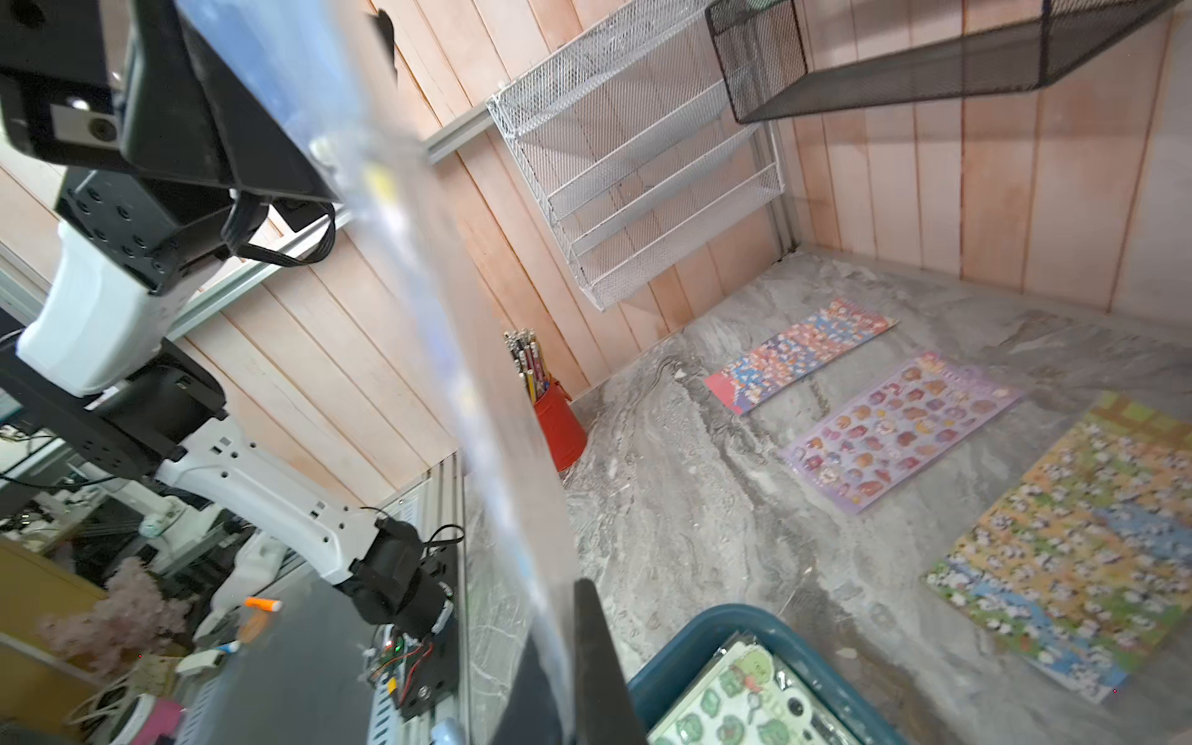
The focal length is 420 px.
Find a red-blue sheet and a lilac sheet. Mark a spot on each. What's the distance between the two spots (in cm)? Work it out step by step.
Red-blue sheet: at (800, 356), depth ≈ 55.2 cm
Lilac sheet: at (903, 426), depth ≈ 41.5 cm
Difference in the image plane ≈ 7.4 cm
Depth difference = 55.2 - 41.5 = 13.7 cm
Distance = sqrt(difference in the image plane^2 + depth difference^2) = sqrt(7.4^2 + 13.7^2) = 15.6 cm
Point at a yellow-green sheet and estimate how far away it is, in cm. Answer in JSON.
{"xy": [1064, 561], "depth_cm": 29.0}
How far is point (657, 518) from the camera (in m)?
0.484
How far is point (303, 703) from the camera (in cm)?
6.5
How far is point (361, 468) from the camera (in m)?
0.791
